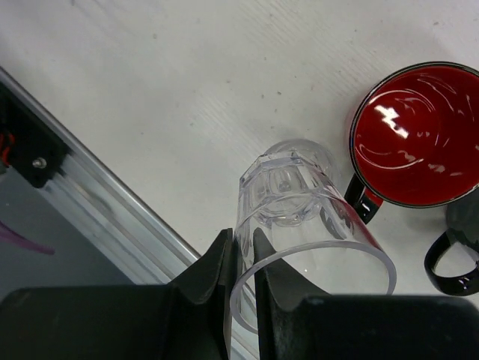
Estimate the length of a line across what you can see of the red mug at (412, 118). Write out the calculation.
Actual size ≈ 8.6 cm
Edges: (412, 66), (412, 207)
Apparent size = 207 - 66 = 141 px
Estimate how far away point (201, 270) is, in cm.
8.8
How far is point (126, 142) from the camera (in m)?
0.318
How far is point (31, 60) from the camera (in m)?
0.318
